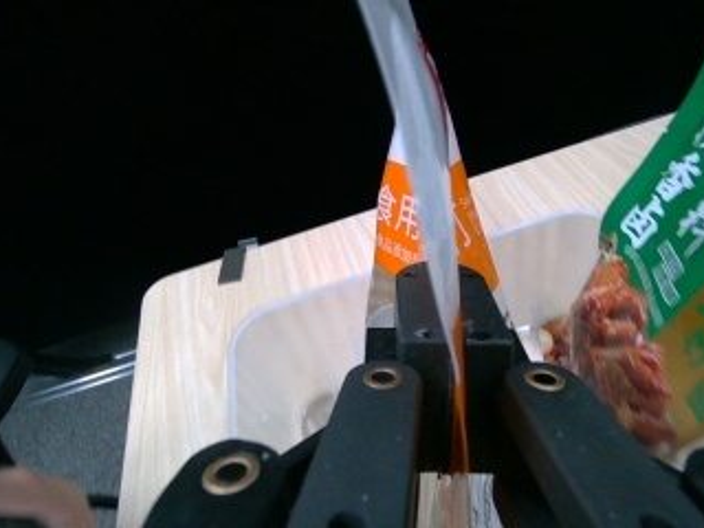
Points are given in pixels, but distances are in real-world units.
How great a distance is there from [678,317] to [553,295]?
0.14 metres

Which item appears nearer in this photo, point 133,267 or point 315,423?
point 315,423

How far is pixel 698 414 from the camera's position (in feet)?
0.55

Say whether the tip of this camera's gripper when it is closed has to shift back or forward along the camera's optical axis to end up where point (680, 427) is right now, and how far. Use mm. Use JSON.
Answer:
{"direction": "forward", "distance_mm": 63}

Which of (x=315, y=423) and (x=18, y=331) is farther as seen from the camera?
(x=18, y=331)

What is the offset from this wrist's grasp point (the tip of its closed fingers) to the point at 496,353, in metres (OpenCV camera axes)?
(0.006, 0.006, -0.037)

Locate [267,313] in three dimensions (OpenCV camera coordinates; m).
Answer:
(-0.048, 0.029, 0.280)

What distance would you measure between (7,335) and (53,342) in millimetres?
85

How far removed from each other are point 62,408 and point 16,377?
101.5cm

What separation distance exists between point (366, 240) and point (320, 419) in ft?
0.59

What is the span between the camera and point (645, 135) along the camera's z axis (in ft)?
1.53

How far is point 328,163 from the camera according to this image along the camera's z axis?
0.93m

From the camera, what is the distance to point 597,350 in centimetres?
24.0

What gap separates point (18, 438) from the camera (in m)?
1.19

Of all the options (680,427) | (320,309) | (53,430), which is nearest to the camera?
(680,427)

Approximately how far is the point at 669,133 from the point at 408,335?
233 mm

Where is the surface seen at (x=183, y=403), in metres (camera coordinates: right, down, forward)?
(-0.123, 0.103, 0.361)

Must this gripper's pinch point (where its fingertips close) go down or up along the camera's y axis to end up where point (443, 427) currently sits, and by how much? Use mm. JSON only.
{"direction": "down", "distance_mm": 19}

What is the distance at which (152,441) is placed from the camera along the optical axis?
13.54 inches

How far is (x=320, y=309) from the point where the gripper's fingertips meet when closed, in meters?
0.18

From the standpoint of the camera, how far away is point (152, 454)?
0.34m

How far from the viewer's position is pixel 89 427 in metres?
1.17

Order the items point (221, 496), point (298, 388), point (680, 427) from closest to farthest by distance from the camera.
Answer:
point (221, 496), point (680, 427), point (298, 388)

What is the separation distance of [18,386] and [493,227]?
39.6 cm

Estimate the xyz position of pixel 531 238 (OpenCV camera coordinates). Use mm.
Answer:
(113, -16, 291)

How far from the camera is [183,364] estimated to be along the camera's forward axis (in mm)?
389

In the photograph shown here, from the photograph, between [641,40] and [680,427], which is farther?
[641,40]
